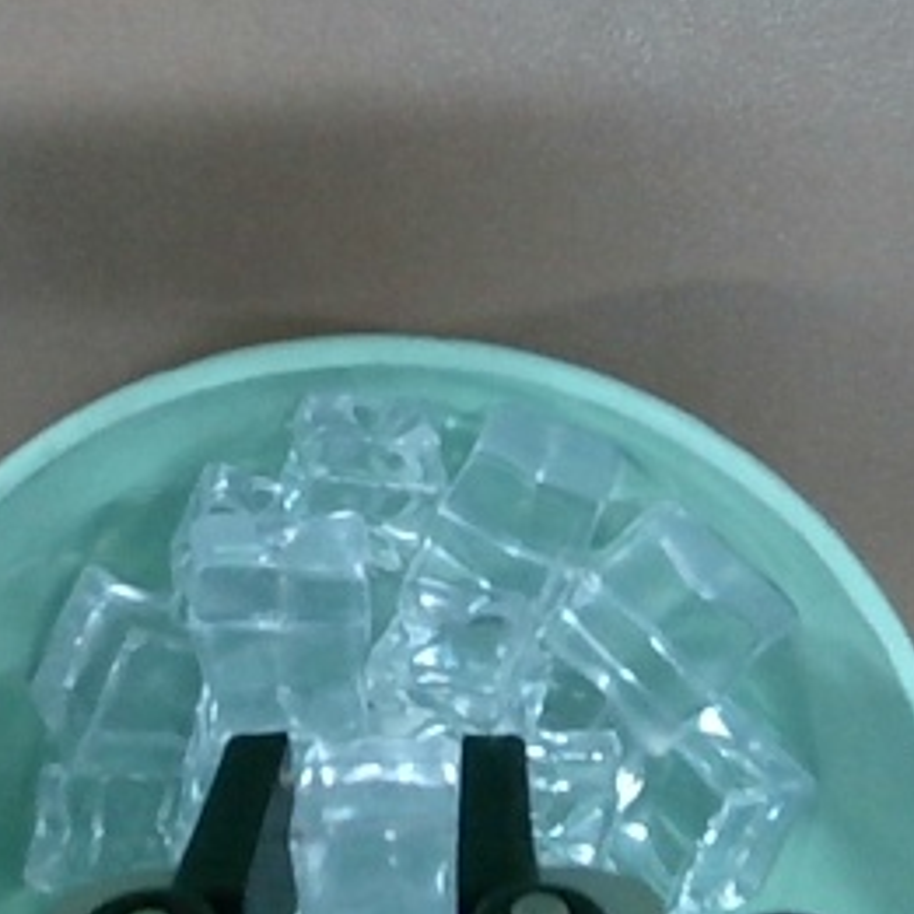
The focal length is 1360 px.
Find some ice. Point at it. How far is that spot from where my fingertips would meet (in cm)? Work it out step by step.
Where the fingertips would meet: pixel (374, 814), depth ≈ 16.4 cm
Ice: pixel (670, 614), depth ≈ 18.1 cm
Ahead = object depth - fingertip depth = 18.1 - 16.4 = 1.7 cm
Right of the fingertips ≈ 3.8 cm
Down from the fingertips ≈ -2.0 cm
Total distance = √(ahead² + right² + down²) = √(1.7² + 3.8² + (-2.0)²) = 4.6 cm
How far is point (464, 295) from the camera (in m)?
0.20
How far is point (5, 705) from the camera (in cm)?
18.2
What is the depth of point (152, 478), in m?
0.18
